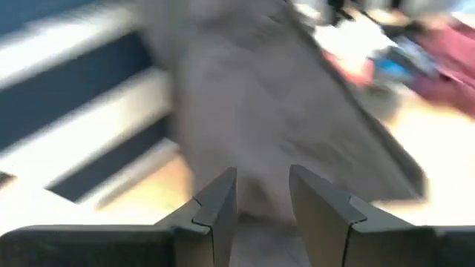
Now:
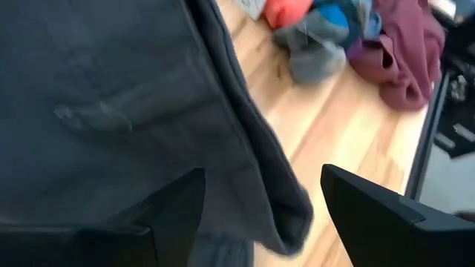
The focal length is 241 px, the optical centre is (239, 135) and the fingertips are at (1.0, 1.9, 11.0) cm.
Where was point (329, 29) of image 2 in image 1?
[391, 78]
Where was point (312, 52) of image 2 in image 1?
[378, 97]
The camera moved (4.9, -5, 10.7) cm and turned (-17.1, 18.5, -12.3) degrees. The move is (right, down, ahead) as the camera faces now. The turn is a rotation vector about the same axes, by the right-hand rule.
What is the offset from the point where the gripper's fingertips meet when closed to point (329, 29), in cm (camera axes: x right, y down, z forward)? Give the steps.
Same point in image 1: (391, 78)
Lens distortion: small
With the camera's turn undone = (391, 78) rotated by (17.1, -18.5, 12.3) degrees = (322, 35)
Disparity in x = 322 - 329 = -7 px, too small to triangulate
Depth by eye ~ 28.9 cm
Right of the camera ~ 11.0 cm
Down from the camera ~ -12.9 cm
Offset = (right, down, depth) - fingertips = (11.0, -12.9, 28.9) - (1.0, 1.9, 11.0) = (10.0, -14.8, 17.9) cm
Would closing now pinch that exact spot? no
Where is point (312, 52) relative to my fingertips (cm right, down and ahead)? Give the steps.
Same point in image 1: (378, 97)
Lens distortion: small
With the camera's turn undone = (378, 97) rotated by (17.1, -18.5, 12.3) degrees = (306, 50)
Disparity in x = 306 - 312 = -6 px, too small to triangulate
Depth by eye ~ 29.6 cm
Right of the camera = (x - centre x) * depth / focal length = (312 - 239) * 29.6 / 241 = 9.0 cm
Down from the camera = (y - centre y) * depth / focal length = (52 - 135) * 29.6 / 241 = -10.2 cm
Offset = (right, down, depth) - fingertips = (9.0, -10.2, 29.6) - (1.0, 1.9, 11.0) = (8.0, -12.1, 18.6) cm
Would closing now pinch that exact spot? no
